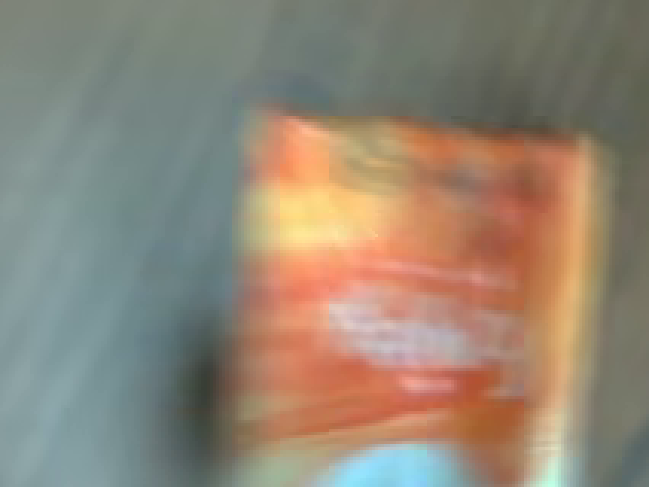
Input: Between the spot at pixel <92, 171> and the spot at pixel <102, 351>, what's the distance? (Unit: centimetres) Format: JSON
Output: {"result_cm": 3.5}
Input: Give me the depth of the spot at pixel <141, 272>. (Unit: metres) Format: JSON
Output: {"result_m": 0.193}
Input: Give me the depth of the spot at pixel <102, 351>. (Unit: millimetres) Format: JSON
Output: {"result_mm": 194}
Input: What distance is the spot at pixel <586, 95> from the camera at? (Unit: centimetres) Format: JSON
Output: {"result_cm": 18.3}
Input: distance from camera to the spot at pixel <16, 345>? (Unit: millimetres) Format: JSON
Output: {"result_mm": 196}
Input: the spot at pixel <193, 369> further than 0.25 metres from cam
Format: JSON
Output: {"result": false}
